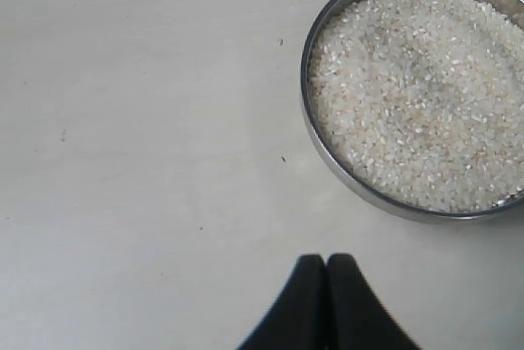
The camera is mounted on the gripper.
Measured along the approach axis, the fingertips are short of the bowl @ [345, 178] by 10.7 cm.
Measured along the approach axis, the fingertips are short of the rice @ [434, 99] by 14.0 cm.
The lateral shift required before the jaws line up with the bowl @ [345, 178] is 1.0 cm right.
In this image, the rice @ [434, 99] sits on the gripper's right.
